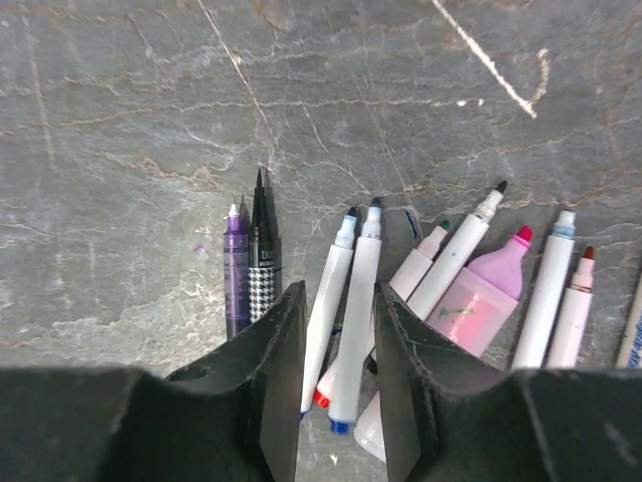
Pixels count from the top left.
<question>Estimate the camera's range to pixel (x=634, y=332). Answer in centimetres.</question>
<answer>15.2 cm</answer>
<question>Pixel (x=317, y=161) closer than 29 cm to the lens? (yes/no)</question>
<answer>Yes</answer>
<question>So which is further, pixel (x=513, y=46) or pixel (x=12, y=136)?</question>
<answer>Pixel (x=12, y=136)</answer>
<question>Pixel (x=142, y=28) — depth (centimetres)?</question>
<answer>17.6 cm</answer>
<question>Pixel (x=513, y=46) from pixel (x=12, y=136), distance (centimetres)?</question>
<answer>20.5 cm</answer>
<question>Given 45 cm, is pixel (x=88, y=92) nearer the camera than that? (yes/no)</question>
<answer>Yes</answer>
